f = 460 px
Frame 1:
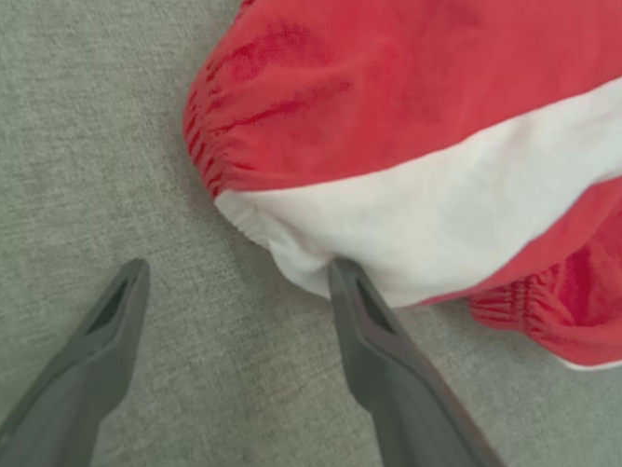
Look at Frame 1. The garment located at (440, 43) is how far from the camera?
approximately 10.3 centimetres
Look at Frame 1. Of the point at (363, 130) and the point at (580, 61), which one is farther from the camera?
the point at (580, 61)
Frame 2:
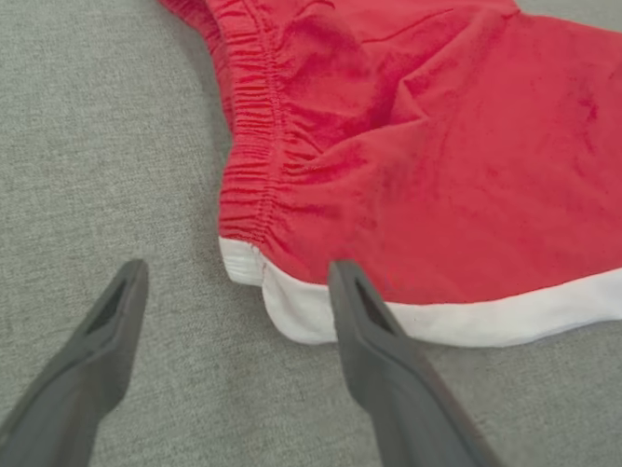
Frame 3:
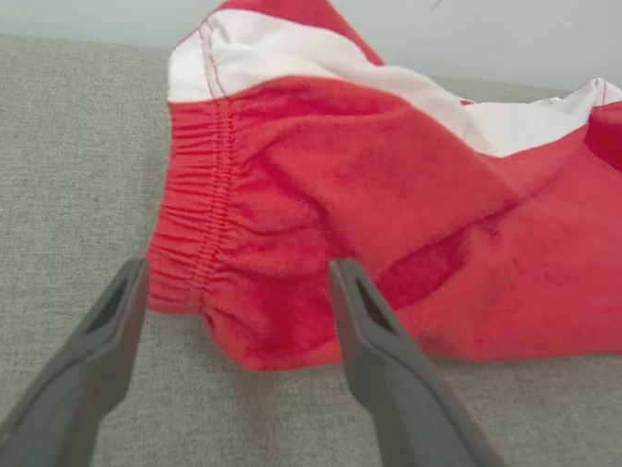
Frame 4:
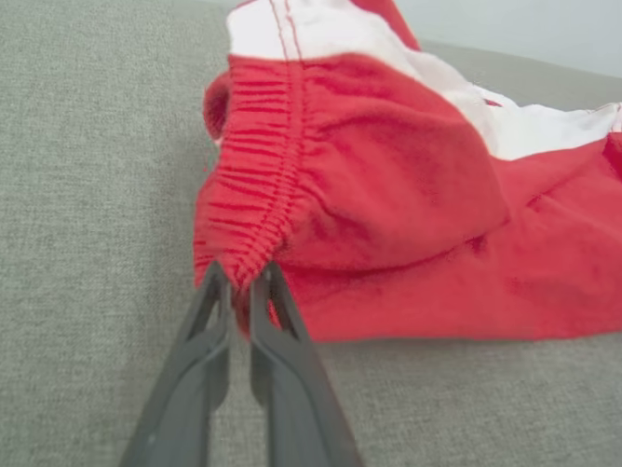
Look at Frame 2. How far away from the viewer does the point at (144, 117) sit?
approximately 17.5 centimetres
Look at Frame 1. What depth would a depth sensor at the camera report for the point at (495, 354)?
approximately 15.4 centimetres
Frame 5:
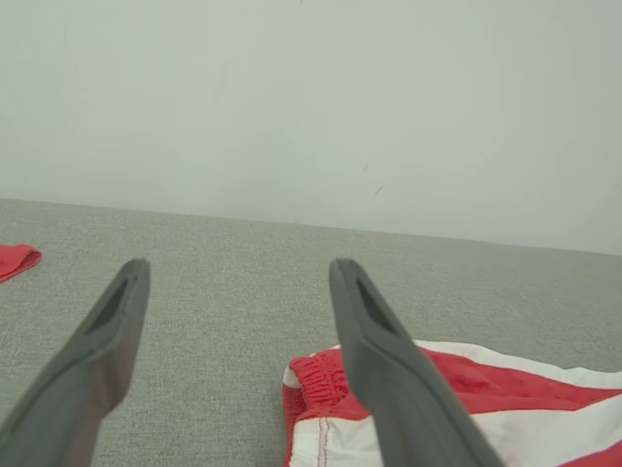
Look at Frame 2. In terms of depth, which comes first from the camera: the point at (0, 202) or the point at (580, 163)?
the point at (0, 202)
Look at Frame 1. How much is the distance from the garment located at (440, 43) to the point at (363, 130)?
approximately 2.8 centimetres
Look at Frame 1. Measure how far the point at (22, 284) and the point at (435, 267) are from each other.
approximately 8.3 centimetres
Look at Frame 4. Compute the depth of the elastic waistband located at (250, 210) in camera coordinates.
approximately 10.3 centimetres
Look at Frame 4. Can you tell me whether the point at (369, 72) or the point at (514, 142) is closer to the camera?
the point at (369, 72)
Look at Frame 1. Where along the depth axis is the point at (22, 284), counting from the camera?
approximately 8.2 centimetres
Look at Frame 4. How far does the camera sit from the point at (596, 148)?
approximately 25.2 centimetres
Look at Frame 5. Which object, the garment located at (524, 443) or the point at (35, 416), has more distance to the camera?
the garment located at (524, 443)
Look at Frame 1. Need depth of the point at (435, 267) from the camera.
approximately 9.8 centimetres
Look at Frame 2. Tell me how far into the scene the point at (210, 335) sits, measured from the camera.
approximately 14.7 centimetres
